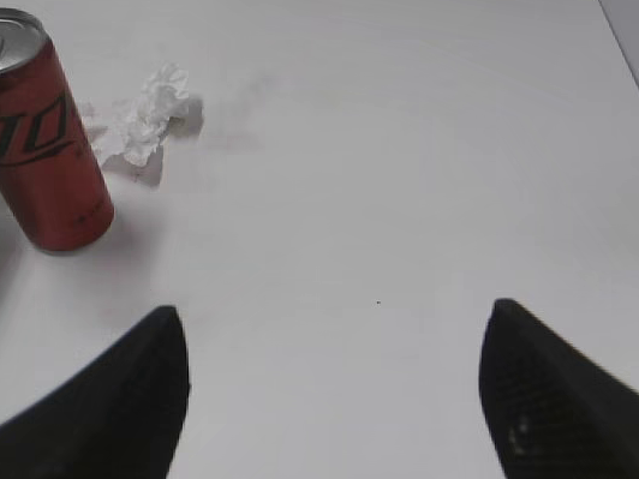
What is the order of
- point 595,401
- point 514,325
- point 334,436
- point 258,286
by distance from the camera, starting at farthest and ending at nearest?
1. point 258,286
2. point 334,436
3. point 514,325
4. point 595,401

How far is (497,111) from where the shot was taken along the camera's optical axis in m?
0.486

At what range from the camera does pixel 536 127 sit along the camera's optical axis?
1.557 feet

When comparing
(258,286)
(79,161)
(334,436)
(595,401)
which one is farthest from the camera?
(258,286)

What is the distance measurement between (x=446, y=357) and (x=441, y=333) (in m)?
0.016

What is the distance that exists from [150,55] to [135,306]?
9.70 inches

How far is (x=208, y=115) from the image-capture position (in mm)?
465

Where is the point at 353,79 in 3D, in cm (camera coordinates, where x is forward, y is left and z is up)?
(50.2, -2.9, 13.7)

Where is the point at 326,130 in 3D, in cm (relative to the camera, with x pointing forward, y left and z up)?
(46.2, -0.5, 8.6)

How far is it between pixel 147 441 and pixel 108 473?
0.015 meters

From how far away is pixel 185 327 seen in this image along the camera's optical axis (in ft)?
1.159

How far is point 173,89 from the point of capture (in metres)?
0.433

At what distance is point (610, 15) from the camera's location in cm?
57.7

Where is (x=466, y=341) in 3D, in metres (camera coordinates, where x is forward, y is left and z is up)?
(0.354, -0.089, -0.062)

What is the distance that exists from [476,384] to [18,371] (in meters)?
0.254

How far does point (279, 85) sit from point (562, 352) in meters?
0.429

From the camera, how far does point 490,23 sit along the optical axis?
563mm

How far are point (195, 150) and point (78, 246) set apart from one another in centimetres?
11.1

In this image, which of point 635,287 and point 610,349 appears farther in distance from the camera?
point 635,287

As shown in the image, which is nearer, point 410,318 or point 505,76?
point 410,318

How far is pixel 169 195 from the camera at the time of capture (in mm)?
414

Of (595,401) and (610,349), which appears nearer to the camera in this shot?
(595,401)

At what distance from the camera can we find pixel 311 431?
31.8 centimetres
